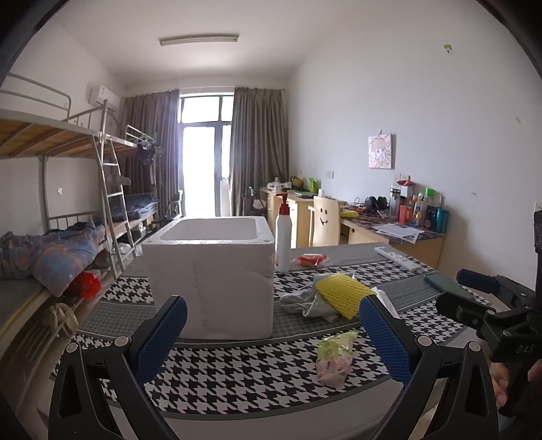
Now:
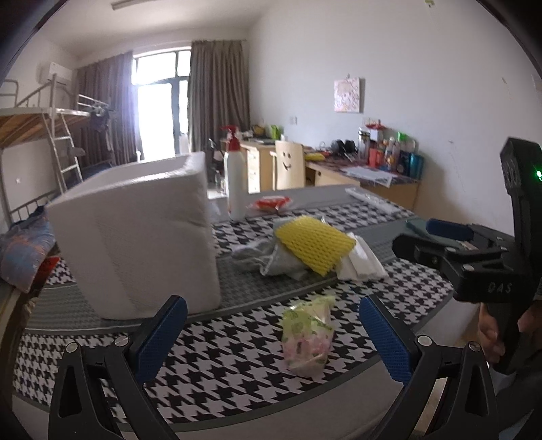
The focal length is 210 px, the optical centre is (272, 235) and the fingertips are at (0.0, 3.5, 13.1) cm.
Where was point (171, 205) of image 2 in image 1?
[252, 262]
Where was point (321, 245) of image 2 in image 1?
[350, 296]
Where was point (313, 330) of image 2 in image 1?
[339, 353]
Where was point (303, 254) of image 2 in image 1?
[336, 303]
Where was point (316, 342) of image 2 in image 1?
[341, 361]
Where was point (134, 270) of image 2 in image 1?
[214, 302]
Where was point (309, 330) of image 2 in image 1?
[336, 353]
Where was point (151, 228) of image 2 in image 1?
[235, 275]
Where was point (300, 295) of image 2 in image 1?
[331, 333]
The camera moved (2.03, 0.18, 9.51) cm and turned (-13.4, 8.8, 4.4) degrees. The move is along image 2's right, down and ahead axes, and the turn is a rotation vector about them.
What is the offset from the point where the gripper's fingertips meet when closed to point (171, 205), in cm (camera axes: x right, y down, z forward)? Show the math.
Same point in image 1: (252, 262)
Lens distortion: too large to triangulate
Estimated depth: about 15.9 cm
Right of the camera: about -8.5 cm
Down from the camera: about -2.5 cm
Offset = (right, down, depth) - fingertips = (-8.5, -2.5, 15.9) - (0.0, 3.5, 13.1) = (-8.5, -6.0, 2.8) cm
If I closed now, would that point be between the fingertips? no
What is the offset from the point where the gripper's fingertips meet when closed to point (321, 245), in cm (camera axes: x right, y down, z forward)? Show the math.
Same point in image 1: (350, 296)
Lens distortion: small
Without the rotation = (350, 296) rotated by (13.4, -8.8, -4.4) degrees = (315, 239)
Parallax in x = 315 - 321 = -6 px, too small to triangulate
Estimated depth: about 28.2 cm
Right of the camera = (x - centre x) * depth / focal length = (321 - 272) * 28.2 / 210 = 6.6 cm
Down from the camera = (y - centre y) * depth / focal length = (245 - 235) * 28.2 / 210 = 1.3 cm
Offset = (right, down, depth) - fingertips = (6.6, 1.3, 28.2) - (0.0, 3.5, 13.1) = (6.6, -2.2, 15.1) cm
If I closed now, would that point be between the fingertips? no
